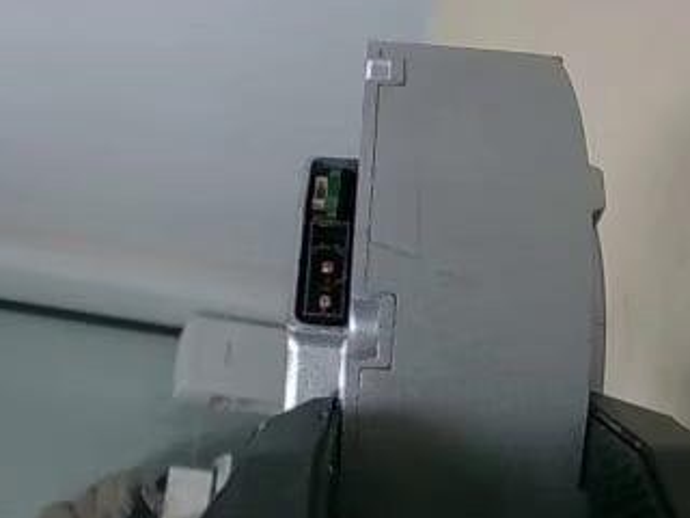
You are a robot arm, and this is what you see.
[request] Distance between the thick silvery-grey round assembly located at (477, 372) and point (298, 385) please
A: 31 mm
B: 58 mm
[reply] A
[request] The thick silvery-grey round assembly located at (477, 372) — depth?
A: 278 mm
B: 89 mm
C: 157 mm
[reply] B
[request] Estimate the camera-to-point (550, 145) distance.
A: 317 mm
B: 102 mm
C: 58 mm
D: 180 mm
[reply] B
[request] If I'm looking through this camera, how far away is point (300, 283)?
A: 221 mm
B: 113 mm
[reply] B
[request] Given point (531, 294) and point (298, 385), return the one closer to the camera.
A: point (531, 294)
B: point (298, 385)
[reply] A
